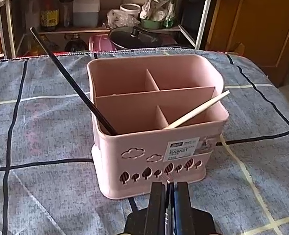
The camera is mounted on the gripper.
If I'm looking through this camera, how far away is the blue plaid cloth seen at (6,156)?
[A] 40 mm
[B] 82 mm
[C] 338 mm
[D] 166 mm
[C] 338 mm
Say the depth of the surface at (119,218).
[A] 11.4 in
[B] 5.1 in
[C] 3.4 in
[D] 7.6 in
[A] 11.4 in
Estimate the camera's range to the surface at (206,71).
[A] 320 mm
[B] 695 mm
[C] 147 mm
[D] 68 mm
[A] 320 mm
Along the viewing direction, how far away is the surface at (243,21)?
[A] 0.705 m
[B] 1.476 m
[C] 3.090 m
[B] 1.476 m
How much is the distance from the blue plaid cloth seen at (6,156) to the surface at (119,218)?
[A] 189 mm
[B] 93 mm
[A] 189 mm
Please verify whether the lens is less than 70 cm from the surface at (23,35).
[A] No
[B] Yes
[A] No
